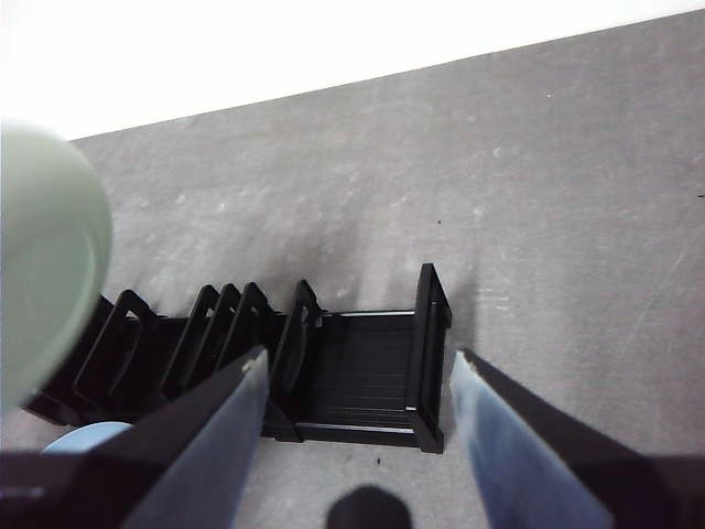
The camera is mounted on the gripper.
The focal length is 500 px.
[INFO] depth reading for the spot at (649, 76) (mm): 529
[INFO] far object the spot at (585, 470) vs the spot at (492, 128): spot at (492, 128)
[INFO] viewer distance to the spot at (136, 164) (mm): 765
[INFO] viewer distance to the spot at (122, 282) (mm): 602
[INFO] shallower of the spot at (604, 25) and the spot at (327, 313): spot at (327, 313)
